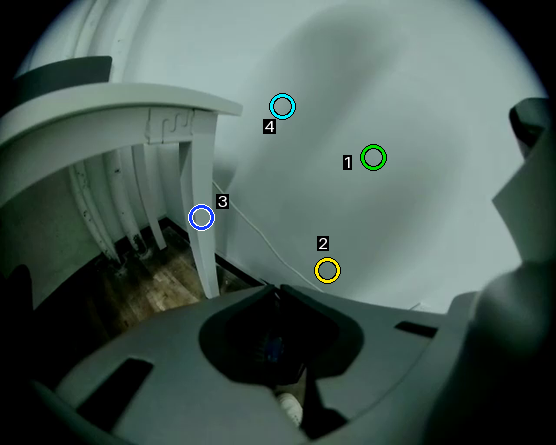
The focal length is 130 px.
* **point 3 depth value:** 28 centimetres
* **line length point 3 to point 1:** 42 centimetres
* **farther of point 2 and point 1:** Point 2
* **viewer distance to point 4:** 27 centimetres
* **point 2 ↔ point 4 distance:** 53 centimetres
